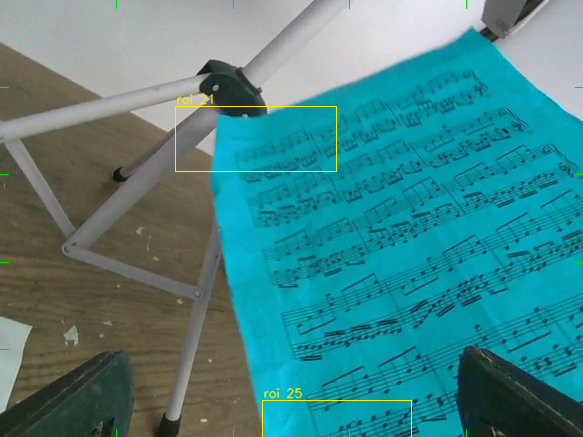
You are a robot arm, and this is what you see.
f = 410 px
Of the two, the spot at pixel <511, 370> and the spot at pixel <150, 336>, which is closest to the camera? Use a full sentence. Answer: In this photo, of the spot at pixel <511, 370> and the spot at pixel <150, 336>, the one closer to the camera is the spot at pixel <511, 370>.
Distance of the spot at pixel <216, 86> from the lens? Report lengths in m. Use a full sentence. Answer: The estimated depth of the spot at pixel <216, 86> from the camera is 0.305 metres.
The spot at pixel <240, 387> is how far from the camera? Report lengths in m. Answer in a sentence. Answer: The distance between the camera and the spot at pixel <240, 387> comes out to 0.519 metres.
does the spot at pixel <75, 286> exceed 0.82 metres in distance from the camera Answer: no
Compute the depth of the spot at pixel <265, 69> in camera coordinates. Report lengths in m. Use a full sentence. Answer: The distance between the lens and the spot at pixel <265, 69> is 0.318 metres.
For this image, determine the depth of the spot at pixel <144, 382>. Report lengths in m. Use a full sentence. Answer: Relative to the camera, the spot at pixel <144, 382> sits at a depth of 0.411 metres.
